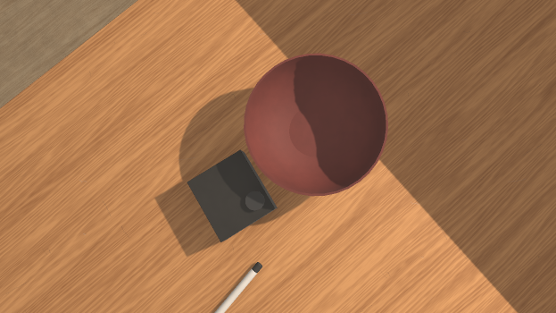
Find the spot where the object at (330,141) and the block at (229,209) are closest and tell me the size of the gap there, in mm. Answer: 20
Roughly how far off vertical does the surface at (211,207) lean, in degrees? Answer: 90
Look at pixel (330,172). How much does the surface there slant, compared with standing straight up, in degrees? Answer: 45
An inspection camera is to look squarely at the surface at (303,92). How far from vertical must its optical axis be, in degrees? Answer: 38
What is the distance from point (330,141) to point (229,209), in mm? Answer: 181
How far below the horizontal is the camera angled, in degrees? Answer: 83
